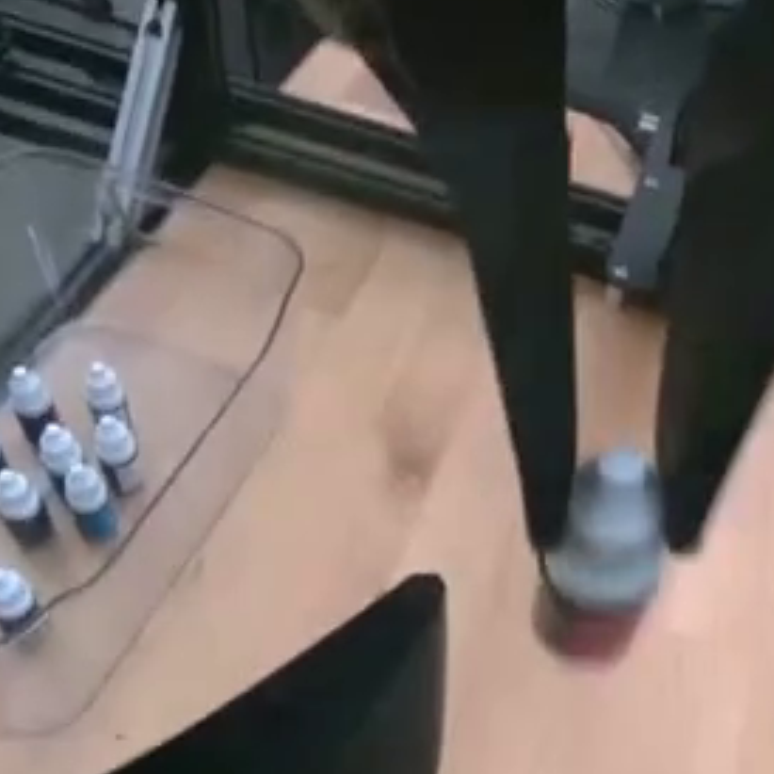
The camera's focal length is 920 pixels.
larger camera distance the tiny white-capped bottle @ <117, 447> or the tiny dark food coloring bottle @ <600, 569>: the tiny white-capped bottle
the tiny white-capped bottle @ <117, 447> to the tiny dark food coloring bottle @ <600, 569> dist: 38 centimetres
